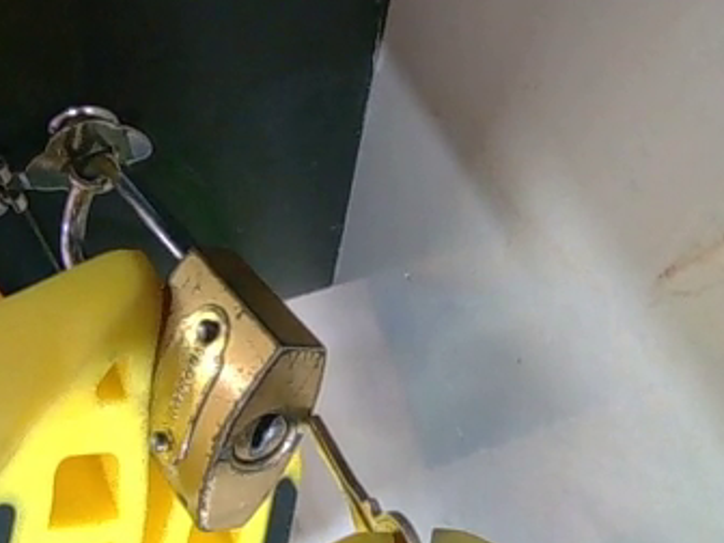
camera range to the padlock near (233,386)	11 centimetres.
